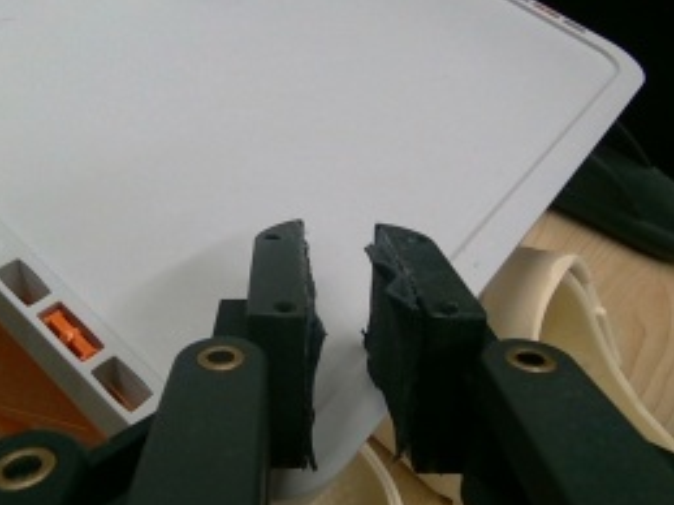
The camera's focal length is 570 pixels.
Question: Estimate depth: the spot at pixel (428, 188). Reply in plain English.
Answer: Its depth is about 15.8 cm.

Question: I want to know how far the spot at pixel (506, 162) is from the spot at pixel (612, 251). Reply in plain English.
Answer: roughly 31.6 cm

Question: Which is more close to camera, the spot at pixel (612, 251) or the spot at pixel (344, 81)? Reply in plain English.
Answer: The spot at pixel (344, 81) is nearer the lens.

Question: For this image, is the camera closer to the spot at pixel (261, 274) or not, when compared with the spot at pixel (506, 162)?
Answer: yep

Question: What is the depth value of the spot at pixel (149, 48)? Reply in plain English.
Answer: Approximately 17.1 cm.

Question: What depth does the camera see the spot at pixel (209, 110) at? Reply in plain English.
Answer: The depth is 16.0 cm.

